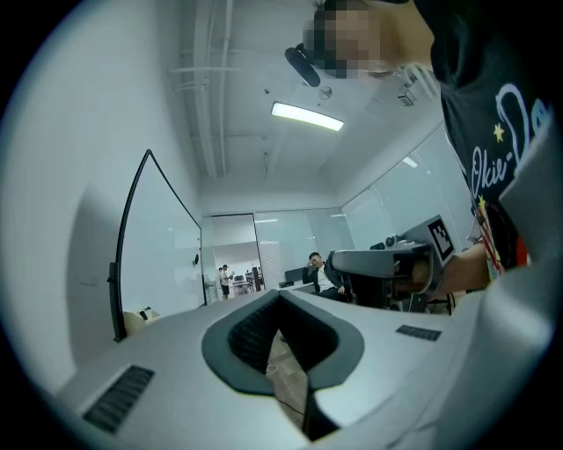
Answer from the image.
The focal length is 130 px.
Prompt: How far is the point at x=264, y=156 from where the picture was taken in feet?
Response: 9.5 feet.

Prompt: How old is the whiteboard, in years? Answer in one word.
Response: Unknown

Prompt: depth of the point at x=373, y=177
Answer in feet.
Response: 8.7 feet.

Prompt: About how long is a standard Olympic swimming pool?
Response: An Olympic swimming pool is 50 metres long.

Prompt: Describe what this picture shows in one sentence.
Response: A fisheye view of a white-walled office, with a person in a printed dark T-shirt leaning in at the right, a seated person further back, and a dark-rimmed gripper opening in the foreground.

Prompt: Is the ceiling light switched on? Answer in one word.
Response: Yes

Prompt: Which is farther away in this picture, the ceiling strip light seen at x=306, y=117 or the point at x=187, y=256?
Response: The ceiling strip light seen at x=306, y=117.

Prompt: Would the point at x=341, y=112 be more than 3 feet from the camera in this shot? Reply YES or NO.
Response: YES.

